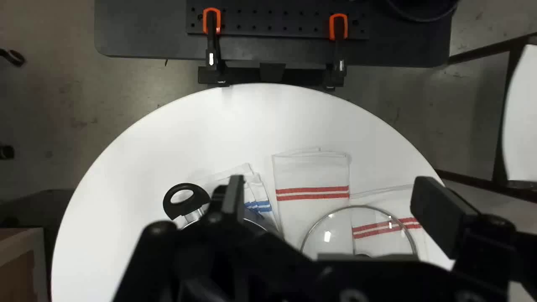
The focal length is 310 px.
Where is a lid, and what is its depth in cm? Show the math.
Position in the image: (358, 231)
Opposite edges: (308, 232), (407, 229)
Span in the image = √((407 − 308)² + (232 − 229)²) = 99 px
Physical span ≈ 20.8 cm
Depth = focal length × physical span / span in the image = 310 × 20.8 / 99 = 65.1 cm
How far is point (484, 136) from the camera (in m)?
1.397
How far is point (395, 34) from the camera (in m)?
0.612
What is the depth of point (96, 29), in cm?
62.3
